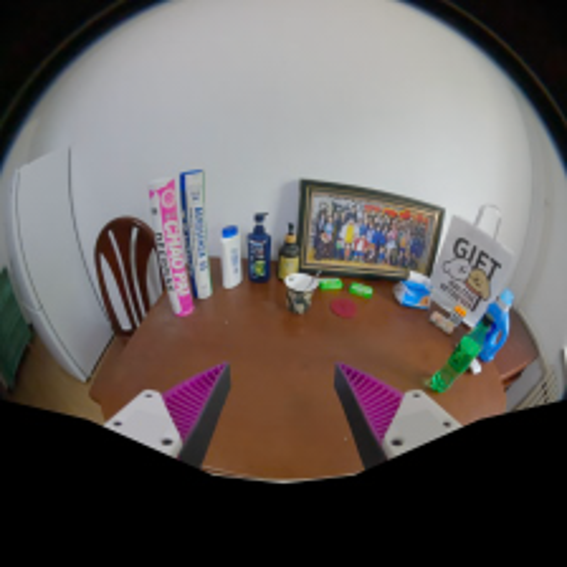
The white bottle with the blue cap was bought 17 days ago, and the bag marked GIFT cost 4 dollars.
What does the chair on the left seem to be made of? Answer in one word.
Wood
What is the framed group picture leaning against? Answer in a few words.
The white wall
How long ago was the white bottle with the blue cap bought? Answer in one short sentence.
The white bottle with the blue cap was bought 17 days ago.
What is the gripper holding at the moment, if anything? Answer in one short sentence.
The gripper is not holding anything.
Could you check if the framed photograph at 370,231 is closer to the camera than 99cm? Return a boolean.
true
Which is at less depth: pixel 188,211 or the dark bottle at 259,249?
Pixel 188,211 is closer to the camera.
